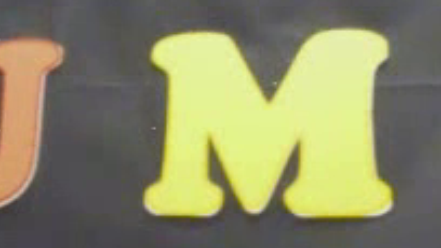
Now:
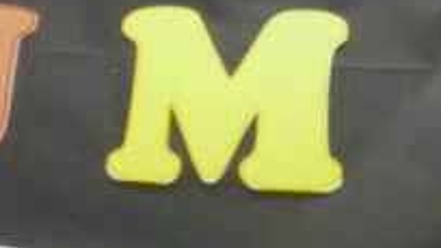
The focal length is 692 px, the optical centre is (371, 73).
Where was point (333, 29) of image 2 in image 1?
[373, 47]
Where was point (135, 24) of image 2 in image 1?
[165, 52]
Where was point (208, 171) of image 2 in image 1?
[252, 200]
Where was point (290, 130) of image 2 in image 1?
[335, 154]
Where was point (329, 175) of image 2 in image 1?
[378, 198]
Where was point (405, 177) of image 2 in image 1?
out of view
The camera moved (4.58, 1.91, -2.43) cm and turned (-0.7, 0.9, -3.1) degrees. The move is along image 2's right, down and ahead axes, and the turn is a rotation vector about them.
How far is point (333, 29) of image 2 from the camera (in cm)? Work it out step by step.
Same point in image 1: (373, 47)
Lens distortion: too large to triangulate
Depth ~ 102.1 cm
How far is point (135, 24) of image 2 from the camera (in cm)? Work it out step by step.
Same point in image 1: (165, 52)
Lens distortion: too large to triangulate
Depth ~ 100.5 cm
